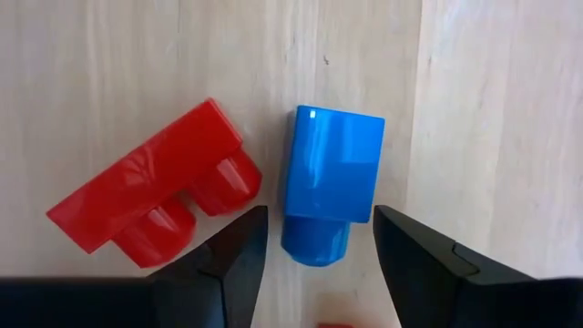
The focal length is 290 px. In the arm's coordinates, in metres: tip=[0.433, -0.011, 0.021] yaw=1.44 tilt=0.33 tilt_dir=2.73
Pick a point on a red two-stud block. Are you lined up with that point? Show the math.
Red two-stud block: at (126, 210)
Going straight down, the gripper lands at: (322, 215)
Error right in the picture ≈ -0.065 m
Error up in the picture ≈ 0.005 m
Picture right, in the arm's axes = (cos(yaw), sin(yaw)) = (cos(1.44), sin(1.44)) = (0.130, 0.991)
Picture up, in the arm's axes = (-sin(yaw), cos(yaw)) = (-0.991, 0.130)
Move = error right · picture right + error up · picture up = -0.065 · (0.130, 0.991) + 0.005 · (-0.991, 0.130) = (-0.013, -0.064) m
Target = tip + move = (0.433, -0.011) + (-0.013, -0.064) = (0.420, -0.075) m
Length of the move = √((-0.013)² + (-0.064)²) = 0.065 m
Lined up (within 0.02 m)? 0.065 ≥ 0.02, so no
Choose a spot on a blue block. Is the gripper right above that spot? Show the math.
Blue block: at (337, 145)
Going straight down, the gripper lands at: (322, 215)
Error right in the picture ≈ 0.004 m
Error up in the picture ≈ 0.027 m
Picture right, in the arm's axes = (cos(yaw), sin(yaw)) = (cos(1.44), sin(1.44)) = (0.130, 0.991)
Picture up, in the arm's axes = (-sin(yaw), cos(yaw)) = (-0.991, 0.130)
Move = error right · picture right + error up · picture up = 0.004 · (0.130, 0.991) + 0.027 · (-0.991, 0.130) = (-0.026, 0.007) m
Target = tip + move = (0.433, -0.011) + (-0.026, 0.007) = (0.407, -0.004) m
Length of the move = √((-0.026)² + 0.007²) = 0.027 m
Lined up (within 0.02 m)? 0.027 ≥ 0.02, so no
